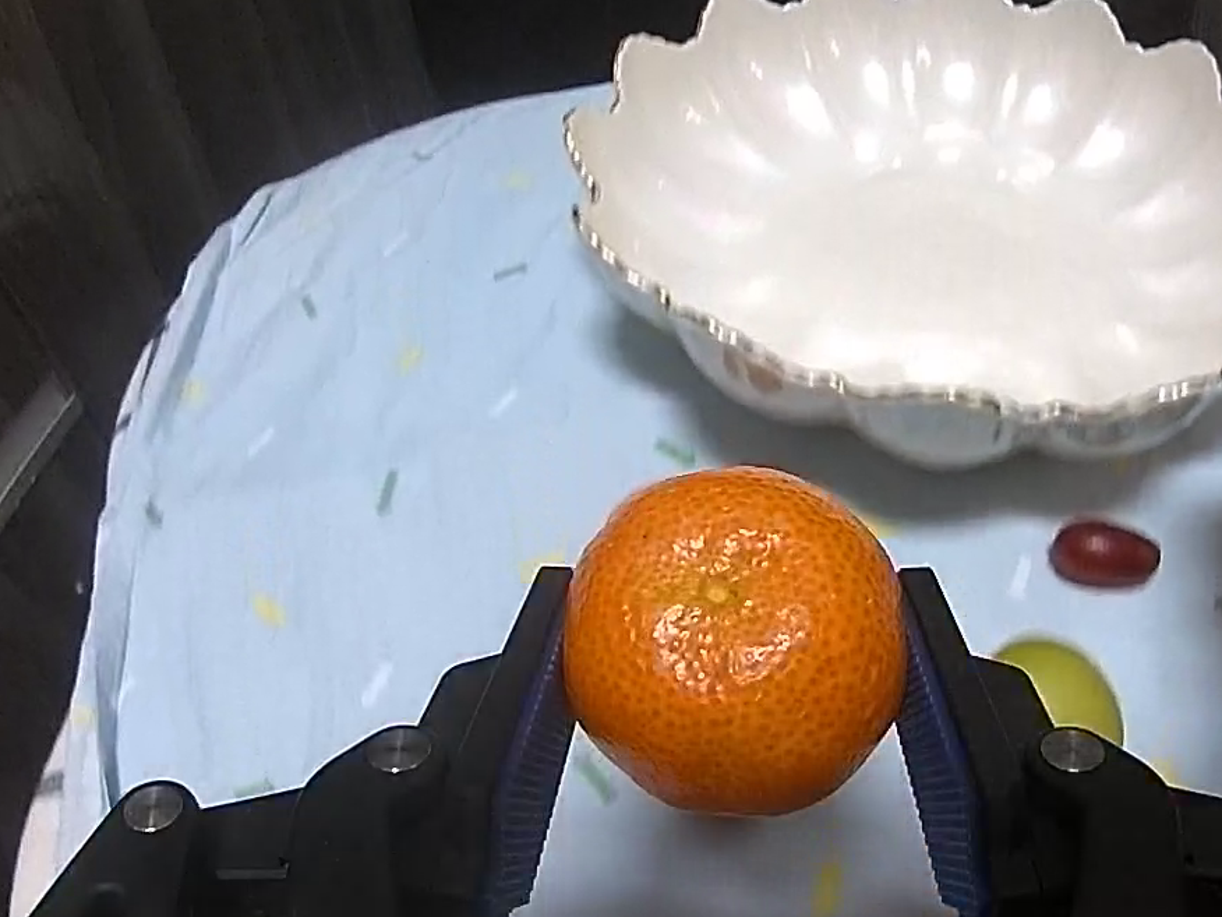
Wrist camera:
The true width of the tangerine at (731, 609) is 4.0 centimeters.
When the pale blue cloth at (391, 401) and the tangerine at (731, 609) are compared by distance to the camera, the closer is the tangerine.
